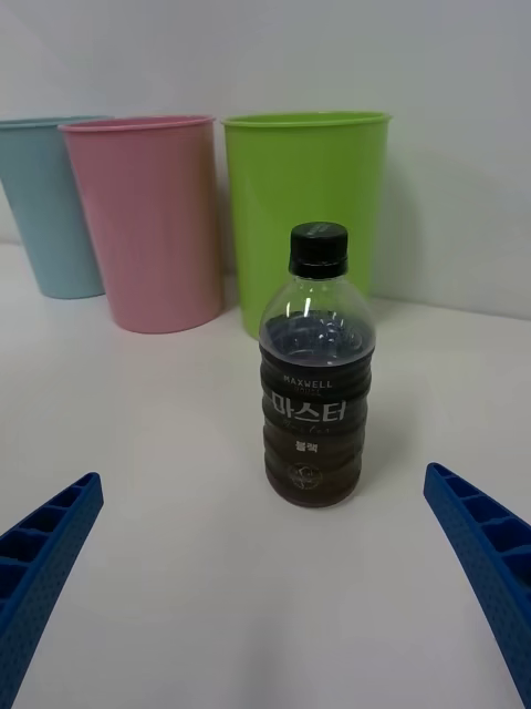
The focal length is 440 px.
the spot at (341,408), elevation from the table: 0.088 metres
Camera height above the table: 0.245 metres
